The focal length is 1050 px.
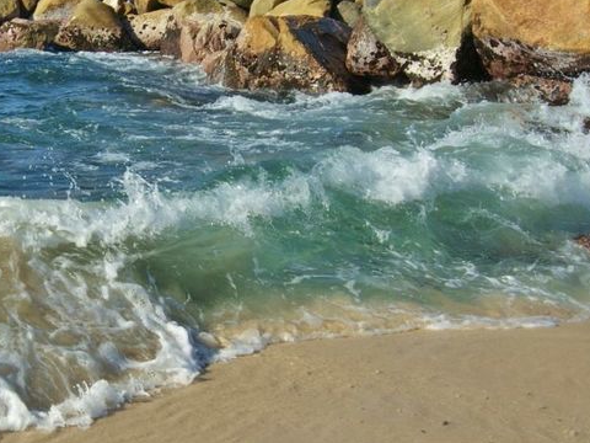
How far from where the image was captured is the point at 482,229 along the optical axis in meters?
8.39

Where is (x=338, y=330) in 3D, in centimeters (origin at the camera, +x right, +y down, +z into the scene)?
(24, 64, 624)

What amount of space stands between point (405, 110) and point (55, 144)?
450 cm

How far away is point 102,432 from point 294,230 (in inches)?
130

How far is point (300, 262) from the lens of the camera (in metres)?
7.24

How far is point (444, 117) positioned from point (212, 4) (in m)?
7.34

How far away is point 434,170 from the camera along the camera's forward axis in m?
9.27

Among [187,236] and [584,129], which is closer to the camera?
[187,236]

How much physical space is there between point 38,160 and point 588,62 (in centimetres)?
664

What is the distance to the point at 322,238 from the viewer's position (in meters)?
7.74

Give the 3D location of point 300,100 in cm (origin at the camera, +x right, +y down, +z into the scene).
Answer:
(6, -163, 1433)

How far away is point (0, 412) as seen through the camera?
15.8 ft

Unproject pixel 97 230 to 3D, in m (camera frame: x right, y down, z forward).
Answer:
(-1.31, 0.06, 6.90)

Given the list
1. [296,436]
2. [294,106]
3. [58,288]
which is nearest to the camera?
[296,436]

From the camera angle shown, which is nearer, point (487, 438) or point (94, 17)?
point (487, 438)

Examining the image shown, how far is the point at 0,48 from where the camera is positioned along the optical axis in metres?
19.9

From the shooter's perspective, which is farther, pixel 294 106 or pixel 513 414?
pixel 294 106

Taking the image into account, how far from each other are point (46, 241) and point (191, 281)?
965 mm

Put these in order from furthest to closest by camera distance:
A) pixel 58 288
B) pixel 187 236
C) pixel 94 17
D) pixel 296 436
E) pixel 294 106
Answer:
1. pixel 94 17
2. pixel 294 106
3. pixel 187 236
4. pixel 58 288
5. pixel 296 436

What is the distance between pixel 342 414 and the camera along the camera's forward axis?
506cm

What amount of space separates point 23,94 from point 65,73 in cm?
214

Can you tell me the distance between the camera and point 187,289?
258 inches

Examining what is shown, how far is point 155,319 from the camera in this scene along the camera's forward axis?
6.03 metres
